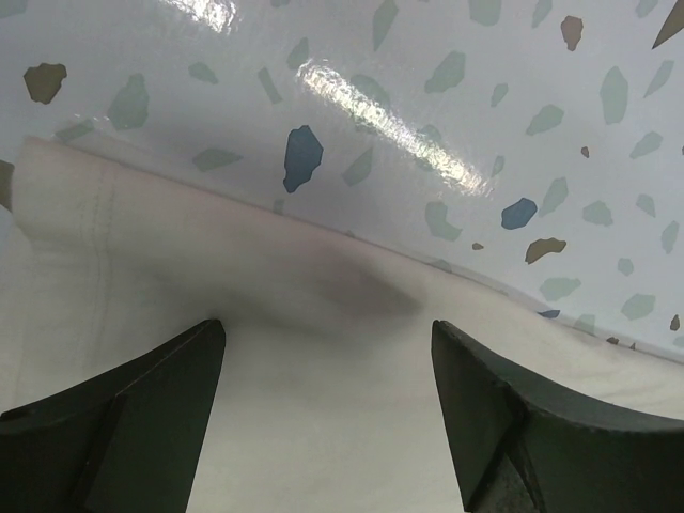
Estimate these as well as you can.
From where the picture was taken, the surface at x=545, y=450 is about 6.5 cm away.
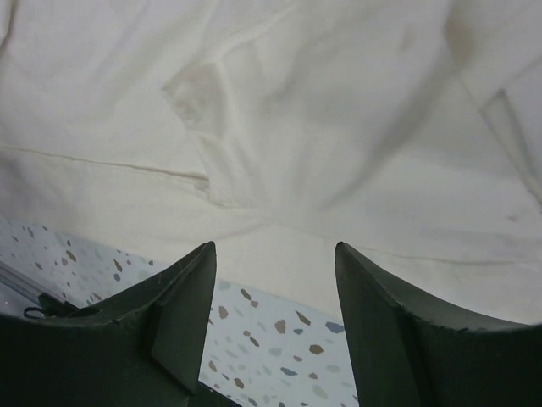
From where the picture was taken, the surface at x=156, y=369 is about 7.6 cm away.
